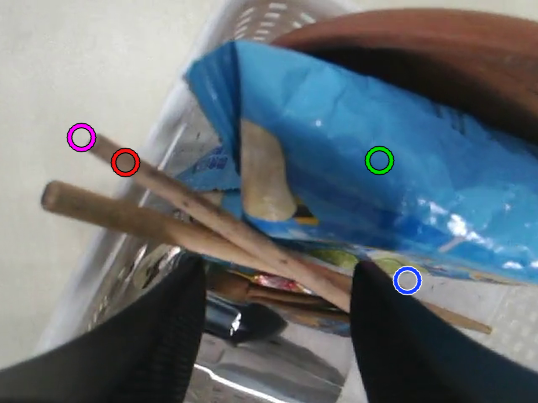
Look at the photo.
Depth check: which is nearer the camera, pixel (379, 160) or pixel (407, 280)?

pixel (379, 160)

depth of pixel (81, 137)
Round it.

around 18 centimeters

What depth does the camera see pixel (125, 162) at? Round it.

around 8 centimeters

